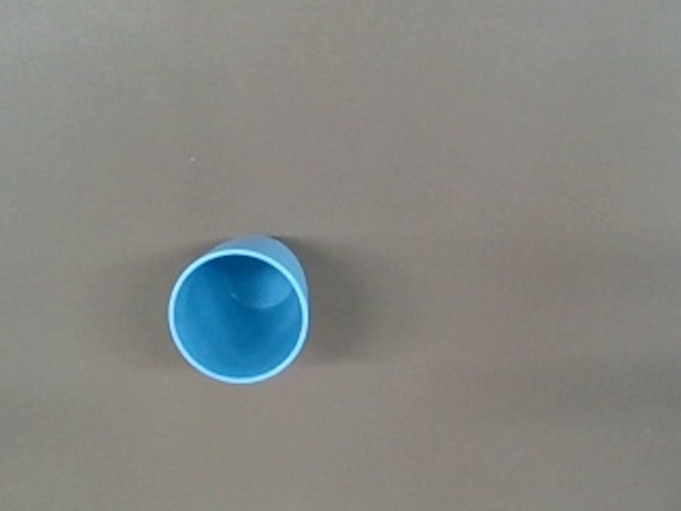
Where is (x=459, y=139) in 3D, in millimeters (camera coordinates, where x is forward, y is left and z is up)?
(533, -78, 76)

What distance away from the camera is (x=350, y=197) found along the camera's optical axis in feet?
1.781

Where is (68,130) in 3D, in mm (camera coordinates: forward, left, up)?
(538, 180, 82)

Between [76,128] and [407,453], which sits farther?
[407,453]

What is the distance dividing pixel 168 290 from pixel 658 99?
349mm

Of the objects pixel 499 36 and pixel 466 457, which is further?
pixel 466 457

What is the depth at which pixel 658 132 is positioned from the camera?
52.8 cm

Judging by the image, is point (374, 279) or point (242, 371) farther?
point (374, 279)

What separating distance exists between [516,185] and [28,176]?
1.069ft

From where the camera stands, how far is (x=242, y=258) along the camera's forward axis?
1.807 ft

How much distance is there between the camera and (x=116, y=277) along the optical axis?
558 millimetres

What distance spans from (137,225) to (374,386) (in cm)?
19.8

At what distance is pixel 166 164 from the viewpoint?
0.541 meters

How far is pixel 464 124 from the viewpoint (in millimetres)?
531

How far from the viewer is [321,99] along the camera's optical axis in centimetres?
53.0

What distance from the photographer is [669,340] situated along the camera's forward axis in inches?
21.95

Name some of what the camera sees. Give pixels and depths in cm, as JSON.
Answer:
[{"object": "empty cup", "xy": [235, 310], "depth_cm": 54.9}]

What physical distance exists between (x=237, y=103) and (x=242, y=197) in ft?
0.203
